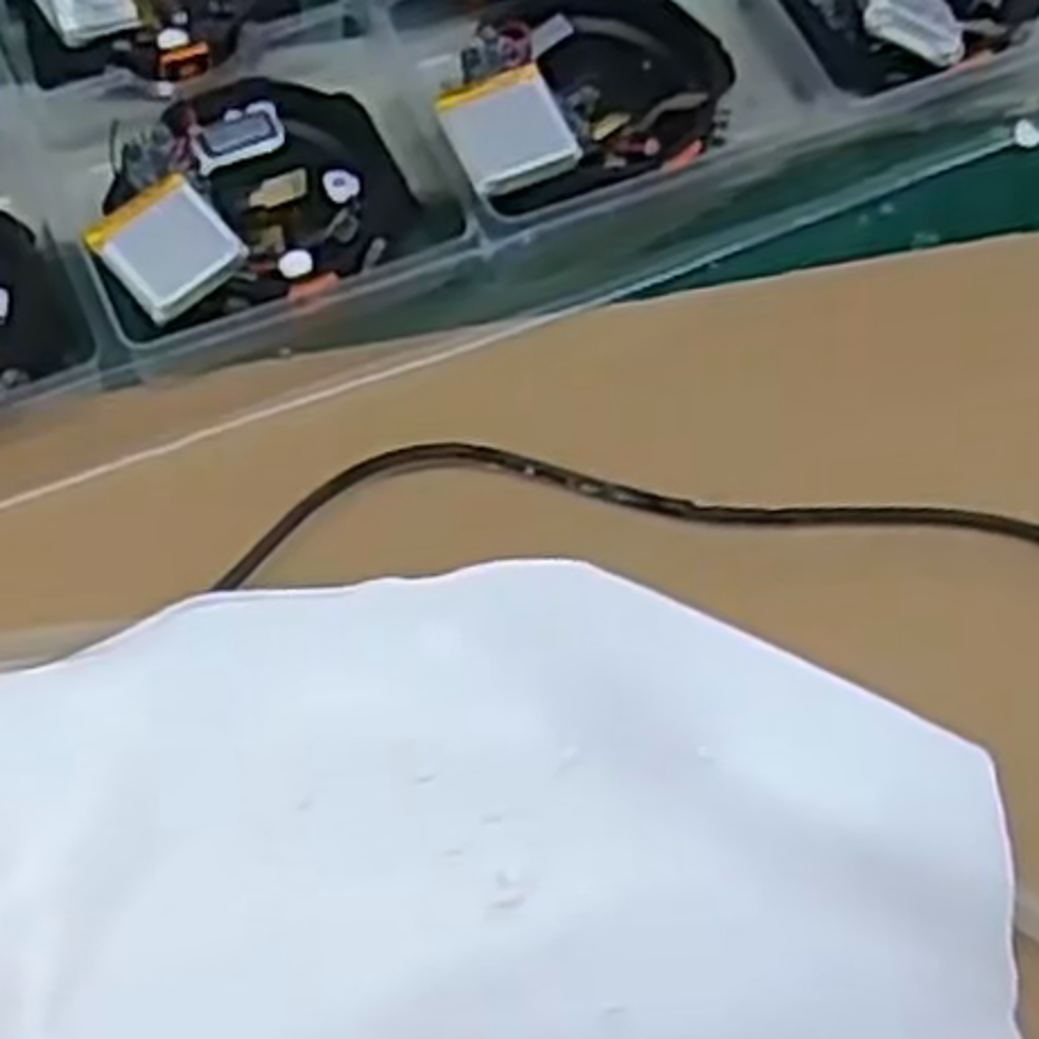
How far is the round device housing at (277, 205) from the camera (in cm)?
28.1
